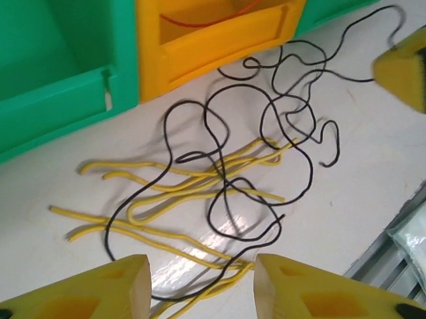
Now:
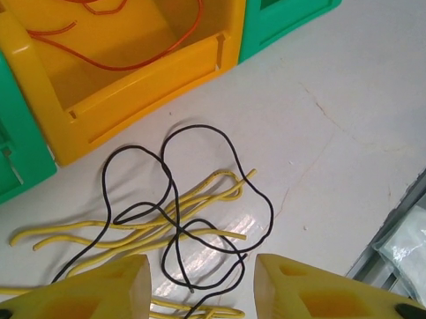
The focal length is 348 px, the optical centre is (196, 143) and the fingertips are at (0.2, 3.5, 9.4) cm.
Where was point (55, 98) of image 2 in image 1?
[158, 30]
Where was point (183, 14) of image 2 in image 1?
out of view
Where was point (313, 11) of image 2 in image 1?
[357, 1]
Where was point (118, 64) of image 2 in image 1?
[190, 21]
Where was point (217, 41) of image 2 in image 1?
[281, 12]
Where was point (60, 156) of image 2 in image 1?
[144, 90]
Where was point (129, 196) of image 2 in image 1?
[185, 146]
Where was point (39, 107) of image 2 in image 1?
[145, 35]
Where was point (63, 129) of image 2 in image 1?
[155, 63]
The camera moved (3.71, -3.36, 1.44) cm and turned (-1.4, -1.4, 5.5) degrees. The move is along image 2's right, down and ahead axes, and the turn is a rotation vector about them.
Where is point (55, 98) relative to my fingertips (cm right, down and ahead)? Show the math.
Match in image 1: (158, 30)
Lens distortion: small
Corrected for the turn = (158, 30) rotated by (1.4, 1.4, -5.5) degrees = (155, 25)
Parallax in x = 155 - 55 = 100 px
Pixels from centre = 155 - 196 = -41 px
Depth = (focal length * move right - pixels from centre * move ahead) / parallax = (348 * 3.71 - (-41) * 1.44) / 100 = (1291.08 - (-59.04)) / 100 = 1350.12 / 100 = 13.5 cm
Right of the camera = (x - centre x) * depth / focal length = (55 - 196) * 13.5 / 348 = -5.5 cm
Down from the camera = (y - centre y) * depth / focal length = (98 - 143) * 13.5 / 348 = -1.7 cm
From the fingertips = (right, down, depth) - fingertips = (-5.5, -1.7, 13.5) - (0.2, 3.5, 9.4) = (-5.7, -5.2, 4.1) cm
Would closing now pinch that exact spot? no
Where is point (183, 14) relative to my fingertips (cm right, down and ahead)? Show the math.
Match in image 1: out of view, so can't triangulate
Estimated depth ~ 21.3 cm
Right of the camera = (x - centre x) * depth / focal length = (183 - 196) * 21.3 / 348 = -0.8 cm
Down from the camera = (y - centre y) * depth / focal length = (14 - 143) * 21.3 / 348 = -7.9 cm
From the fingertips = (right, down, depth) - fingertips = (-0.8, -7.9, 21.3) - (0.2, 3.5, 9.4) = (-1.0, -11.4, 11.9) cm
Would closing now pinch that exact spot? no
